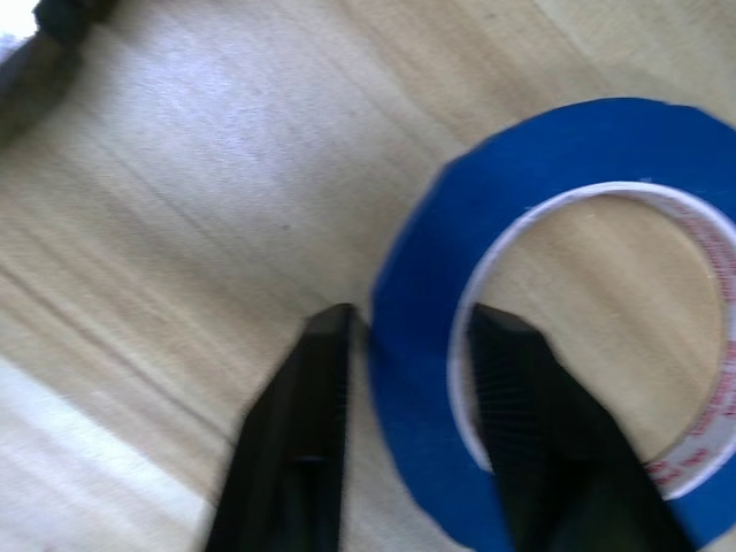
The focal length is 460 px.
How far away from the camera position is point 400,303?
98 millimetres

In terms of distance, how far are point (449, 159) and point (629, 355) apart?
7.3cm

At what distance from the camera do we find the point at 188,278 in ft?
0.335

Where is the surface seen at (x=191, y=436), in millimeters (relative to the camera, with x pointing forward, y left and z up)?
(109, 42, -39)

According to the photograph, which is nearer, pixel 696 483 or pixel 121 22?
pixel 121 22

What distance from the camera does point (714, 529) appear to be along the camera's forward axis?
4.74 inches

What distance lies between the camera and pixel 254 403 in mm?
69

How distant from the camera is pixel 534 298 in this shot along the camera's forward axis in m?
0.113

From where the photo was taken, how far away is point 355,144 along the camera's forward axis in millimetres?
102

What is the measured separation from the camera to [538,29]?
0.104 meters

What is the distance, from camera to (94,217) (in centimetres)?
9.7

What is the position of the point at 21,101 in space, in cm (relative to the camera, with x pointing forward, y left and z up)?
(9.1, 7.0, 3.5)

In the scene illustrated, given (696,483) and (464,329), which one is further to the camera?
(696,483)

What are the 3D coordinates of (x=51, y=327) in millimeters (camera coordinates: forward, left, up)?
(100, 71, -11)

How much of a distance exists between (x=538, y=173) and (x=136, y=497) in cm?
12.3

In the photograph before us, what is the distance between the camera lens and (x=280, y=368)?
0.074 m

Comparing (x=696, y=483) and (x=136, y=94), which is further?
(x=696, y=483)

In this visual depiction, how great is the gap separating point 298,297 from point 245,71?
0.051m

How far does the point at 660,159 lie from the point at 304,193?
84mm

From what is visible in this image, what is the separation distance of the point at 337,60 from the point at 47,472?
11.7cm

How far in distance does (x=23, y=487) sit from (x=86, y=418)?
0.023 metres
